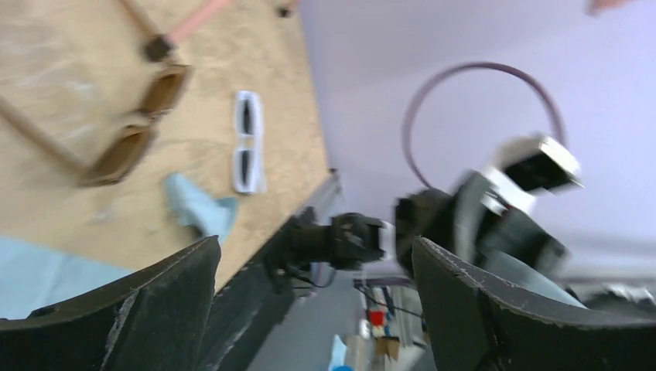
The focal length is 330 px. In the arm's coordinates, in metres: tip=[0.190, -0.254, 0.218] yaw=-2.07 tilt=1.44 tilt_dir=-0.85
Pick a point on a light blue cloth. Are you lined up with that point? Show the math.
Light blue cloth: pixel (46, 276)
Where the gripper would land if it went straight down: (23, 263)
Offset right in the image ≈ 0.015 m
Offset up in the image ≈ -0.008 m
Image right, in the arm's axes = (cos(yaw), sin(yaw)) = (cos(-2.07), sin(-2.07)) = (-0.479, -0.878)
Image up, in the arm's axes = (-sin(yaw), cos(yaw)) = (0.878, -0.479)
Move = offset right * image right + offset up * image up = 0.015 * (-0.479, -0.878) + (-0.008) * (0.878, -0.479) = (-0.014, -0.009) m
Target = tip + move = (0.190, -0.254) + (-0.014, -0.009) = (0.176, -0.263) m
Distance to move = sqrt((-0.014)^2 + (-0.009)^2) = 0.017 m
Lined up (within 0.02 m)? 0.017 < 0.02, so yes
